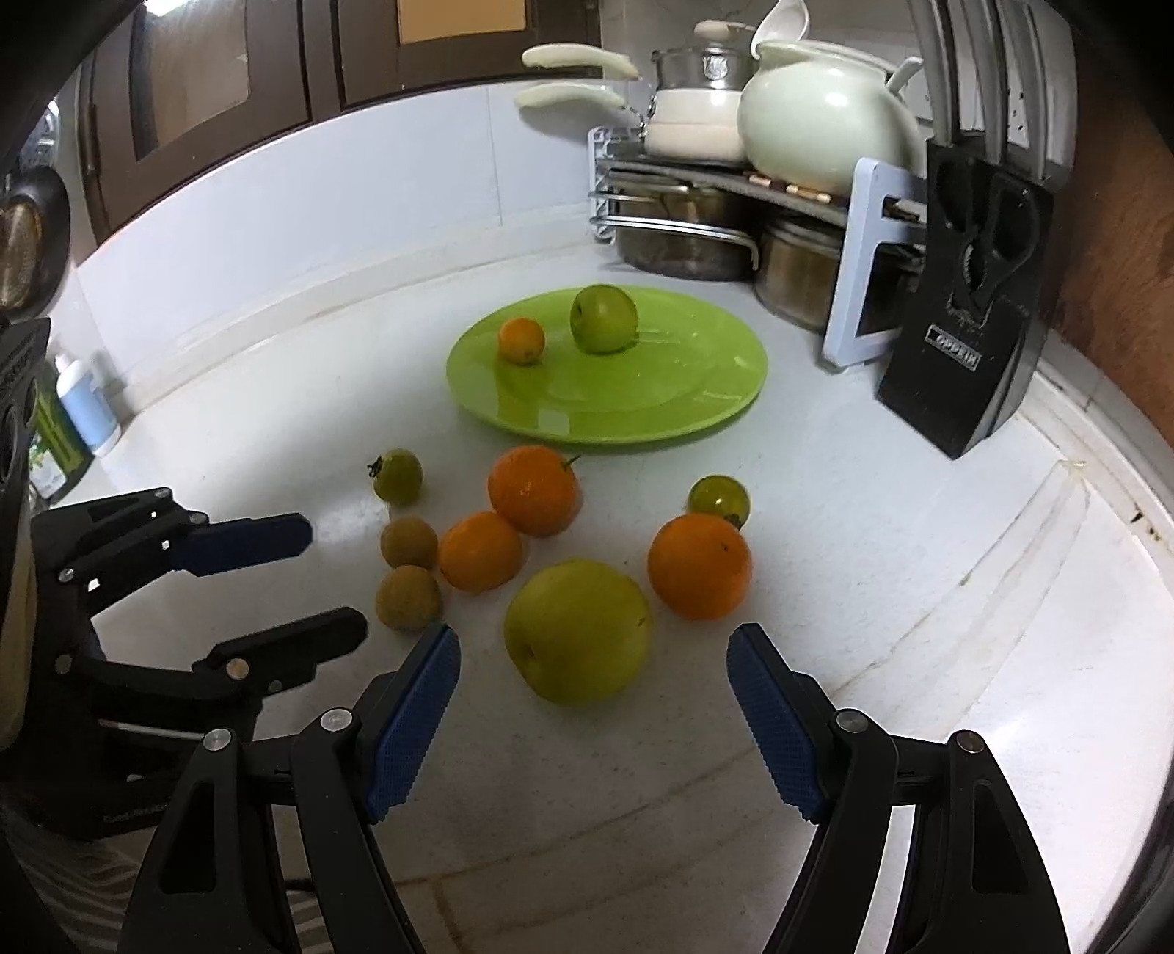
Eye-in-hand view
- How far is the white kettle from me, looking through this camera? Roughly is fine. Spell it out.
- Twenty-two centimetres.
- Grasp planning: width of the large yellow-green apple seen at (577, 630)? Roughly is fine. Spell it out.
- Five centimetres.
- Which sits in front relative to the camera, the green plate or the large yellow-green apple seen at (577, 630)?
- The large yellow-green apple.
